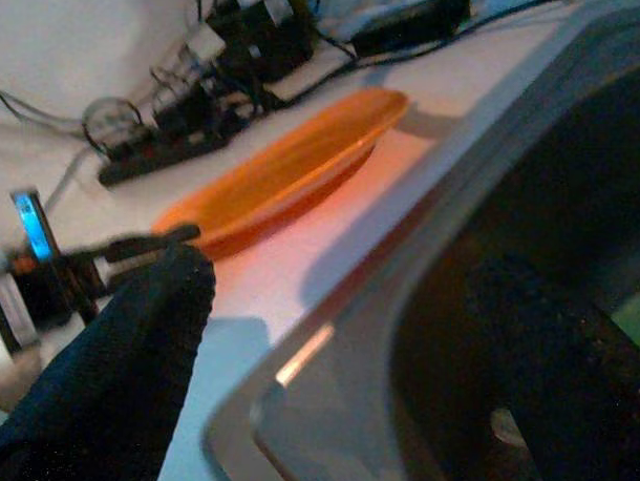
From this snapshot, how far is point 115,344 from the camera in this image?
0.213 ft

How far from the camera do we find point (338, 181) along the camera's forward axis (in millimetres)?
332

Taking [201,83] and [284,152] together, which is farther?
[201,83]

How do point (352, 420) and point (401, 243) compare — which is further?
point (401, 243)

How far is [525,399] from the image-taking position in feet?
0.26

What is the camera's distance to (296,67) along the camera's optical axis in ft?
2.09

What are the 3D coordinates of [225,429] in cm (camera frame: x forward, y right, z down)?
(20.6, -4.6, 9.1)

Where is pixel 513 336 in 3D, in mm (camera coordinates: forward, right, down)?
(82, 37, 19)

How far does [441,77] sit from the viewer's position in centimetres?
40.8

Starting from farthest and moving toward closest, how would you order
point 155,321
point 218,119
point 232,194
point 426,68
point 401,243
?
point 218,119 > point 426,68 > point 232,194 > point 401,243 > point 155,321

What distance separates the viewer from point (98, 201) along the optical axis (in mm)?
637

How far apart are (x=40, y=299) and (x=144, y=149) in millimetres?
415

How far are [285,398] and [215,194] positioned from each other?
0.21m

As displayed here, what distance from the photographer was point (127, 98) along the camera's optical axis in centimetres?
70.7

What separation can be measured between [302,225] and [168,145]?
317 mm

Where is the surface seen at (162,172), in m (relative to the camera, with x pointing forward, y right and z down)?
(0.582, -0.219, -0.094)

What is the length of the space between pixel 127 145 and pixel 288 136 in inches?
13.38

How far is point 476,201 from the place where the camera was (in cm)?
25.5

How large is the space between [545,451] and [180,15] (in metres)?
0.82

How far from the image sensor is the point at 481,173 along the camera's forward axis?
0.895 ft

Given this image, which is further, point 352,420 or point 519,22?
point 519,22

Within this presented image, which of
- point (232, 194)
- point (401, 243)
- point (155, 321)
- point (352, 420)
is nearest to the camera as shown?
point (155, 321)
